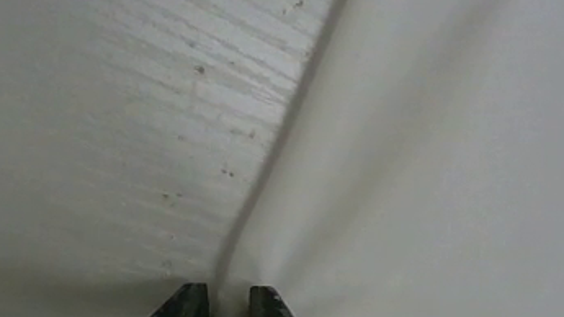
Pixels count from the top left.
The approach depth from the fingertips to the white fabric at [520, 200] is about 4.0 centimetres.
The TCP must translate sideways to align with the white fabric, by 8.4 centimetres to the right.
